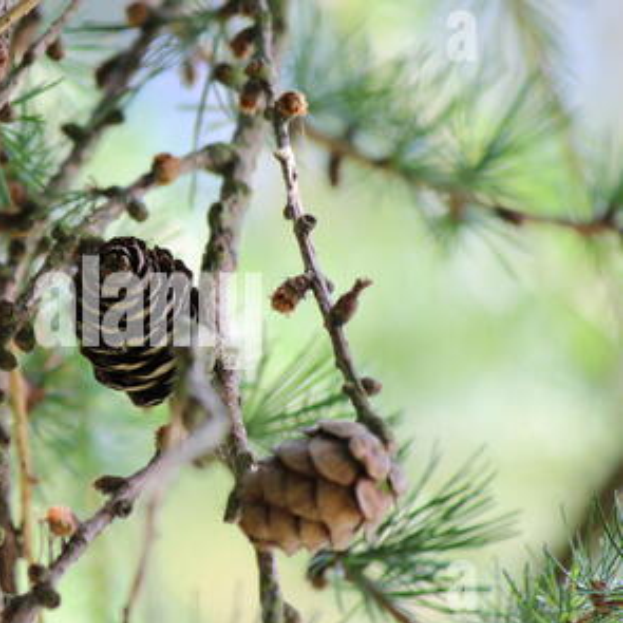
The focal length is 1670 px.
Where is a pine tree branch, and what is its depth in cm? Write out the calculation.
Pixel: (315, 271)
Edges: (269, 81), (387, 444)
Apparent size = sqrt((387 - 269)**2 + (444 - 81)**2) = 382 px
Physical size ~ 6.9 cm
Depth = focal length * physical size / apparent size = 1670 * 6.9 / 382 = 30.2 cm
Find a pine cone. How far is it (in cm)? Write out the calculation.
Pixel: (131, 315)
Edges: (125, 237), (142, 406)
Apparent size = sqrt((142 - 125)**2 + (406 - 237)**2) = 170 px
Physical size ~ 3.4 cm
Depth = focal length * physical size / apparent size = 1670 * 3.4 / 170 = 33.4 cm
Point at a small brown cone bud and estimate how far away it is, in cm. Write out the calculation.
Pixel: (319, 491)
Edges: (239, 524), (391, 459)
Apparent size = sqrt((391 - 239)**2 + (524 - 459)**2) = 165 px
Physical size ~ 2.8 cm
Depth = focal length * physical size / apparent size = 1670 * 2.8 / 165 = 28.3 cm
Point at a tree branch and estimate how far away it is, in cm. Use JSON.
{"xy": [125, 499], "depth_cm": 30.5}
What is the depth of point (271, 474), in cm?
28.9
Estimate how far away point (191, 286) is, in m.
0.341
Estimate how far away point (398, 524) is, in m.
0.374
